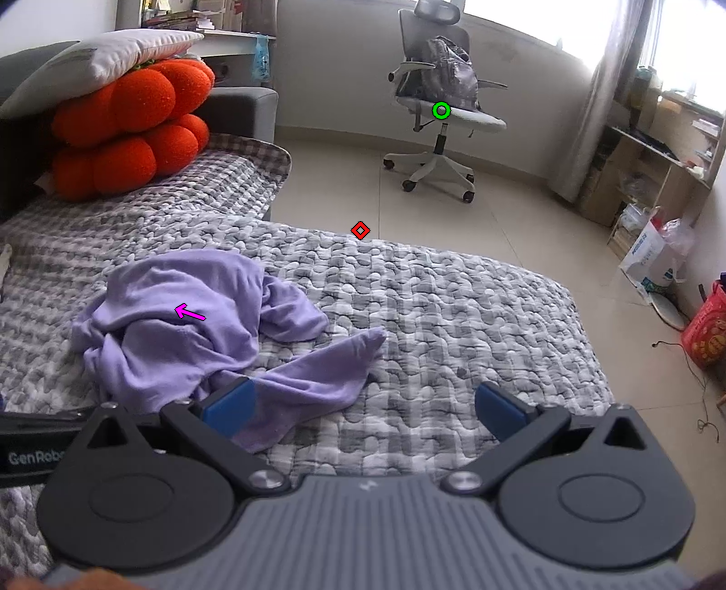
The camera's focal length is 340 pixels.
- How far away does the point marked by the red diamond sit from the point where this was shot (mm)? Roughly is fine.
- About 1307 millimetres
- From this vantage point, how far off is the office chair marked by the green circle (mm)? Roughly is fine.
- About 1398 millimetres
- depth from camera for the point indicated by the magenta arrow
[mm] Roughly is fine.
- About 230 millimetres
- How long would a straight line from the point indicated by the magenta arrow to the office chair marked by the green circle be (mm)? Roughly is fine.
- About 1548 millimetres
